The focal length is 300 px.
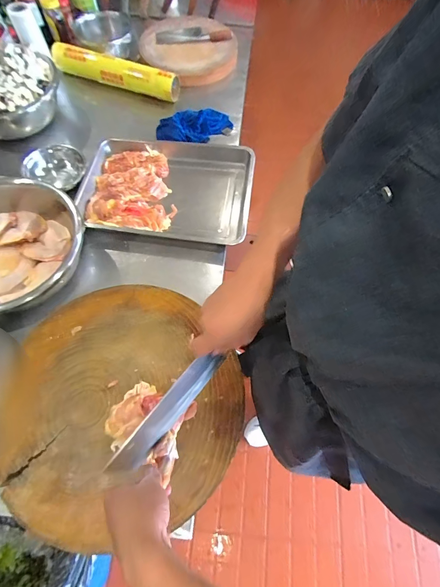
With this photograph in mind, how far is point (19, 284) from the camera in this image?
751mm

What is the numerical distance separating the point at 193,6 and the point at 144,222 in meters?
1.016

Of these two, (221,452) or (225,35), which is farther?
(225,35)

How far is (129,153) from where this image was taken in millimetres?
922

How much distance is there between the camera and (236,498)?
1.244m

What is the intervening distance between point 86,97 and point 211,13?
63.5cm

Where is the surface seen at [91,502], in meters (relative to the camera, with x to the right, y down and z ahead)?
(-0.210, 0.342, 0.483)

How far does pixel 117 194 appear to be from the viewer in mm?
868

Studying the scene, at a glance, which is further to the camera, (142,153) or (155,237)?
(142,153)

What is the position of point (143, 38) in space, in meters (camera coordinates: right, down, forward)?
(-0.301, -0.999, 1.160)

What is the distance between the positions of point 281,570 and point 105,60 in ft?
6.571

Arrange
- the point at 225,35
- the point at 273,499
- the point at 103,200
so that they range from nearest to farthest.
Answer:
1. the point at 103,200
2. the point at 225,35
3. the point at 273,499

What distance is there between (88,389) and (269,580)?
116.0 cm

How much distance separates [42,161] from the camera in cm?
89.7

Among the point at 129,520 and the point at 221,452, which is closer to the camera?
the point at 129,520

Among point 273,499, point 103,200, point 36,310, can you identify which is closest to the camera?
point 36,310

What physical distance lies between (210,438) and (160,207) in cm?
62.8

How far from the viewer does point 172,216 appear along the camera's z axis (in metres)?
0.857

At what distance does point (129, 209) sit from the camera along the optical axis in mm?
850

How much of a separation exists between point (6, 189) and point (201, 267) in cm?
53.6

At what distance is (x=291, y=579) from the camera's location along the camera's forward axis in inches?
44.88

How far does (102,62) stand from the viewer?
103.6cm

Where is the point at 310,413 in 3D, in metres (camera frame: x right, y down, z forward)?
(0.118, 0.157, 0.389)
